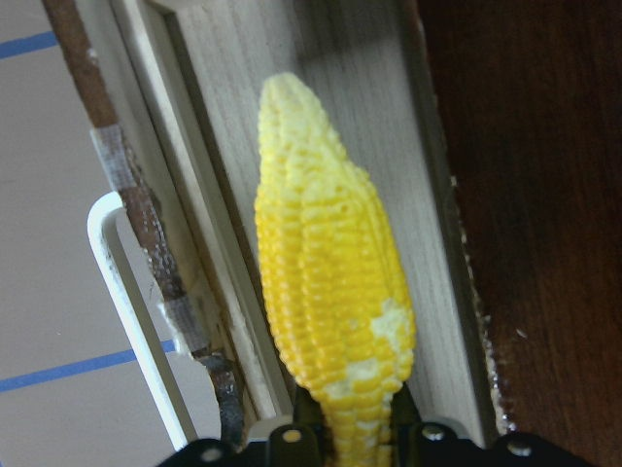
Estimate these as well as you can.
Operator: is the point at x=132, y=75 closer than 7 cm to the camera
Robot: No
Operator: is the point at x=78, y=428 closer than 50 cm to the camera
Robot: Yes
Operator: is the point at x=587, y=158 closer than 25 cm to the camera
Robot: Yes
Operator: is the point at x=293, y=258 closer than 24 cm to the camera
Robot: Yes
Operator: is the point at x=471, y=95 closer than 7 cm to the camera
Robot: No
